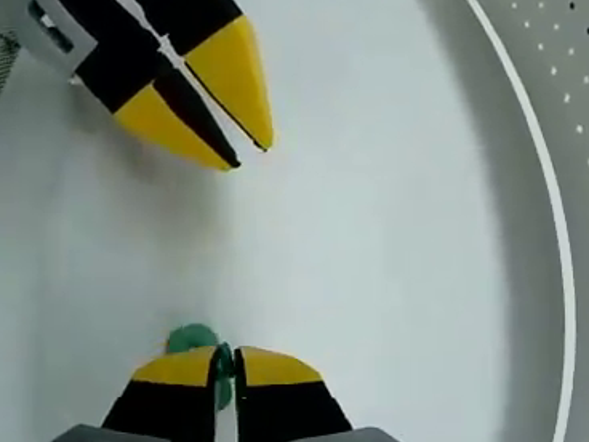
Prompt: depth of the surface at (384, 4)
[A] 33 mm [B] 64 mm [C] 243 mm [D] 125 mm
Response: C

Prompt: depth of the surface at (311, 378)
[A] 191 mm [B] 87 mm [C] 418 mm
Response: B

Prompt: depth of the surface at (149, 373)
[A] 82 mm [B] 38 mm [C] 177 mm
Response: A

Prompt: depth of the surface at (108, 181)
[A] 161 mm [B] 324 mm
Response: A

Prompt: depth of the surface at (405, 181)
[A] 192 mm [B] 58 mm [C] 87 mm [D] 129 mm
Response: A

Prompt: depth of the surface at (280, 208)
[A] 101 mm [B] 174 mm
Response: B

